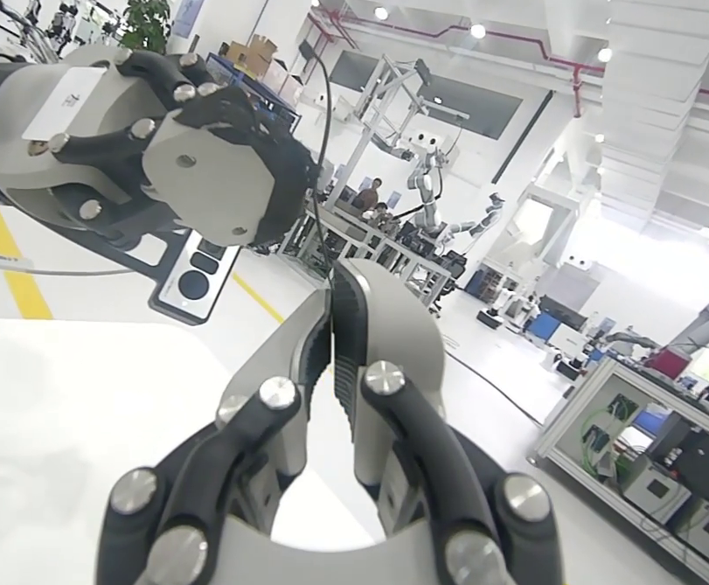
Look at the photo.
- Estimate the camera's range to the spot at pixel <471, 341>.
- 5.18 meters
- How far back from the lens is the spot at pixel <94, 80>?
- 0.15 meters
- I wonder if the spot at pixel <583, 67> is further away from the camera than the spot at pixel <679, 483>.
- yes
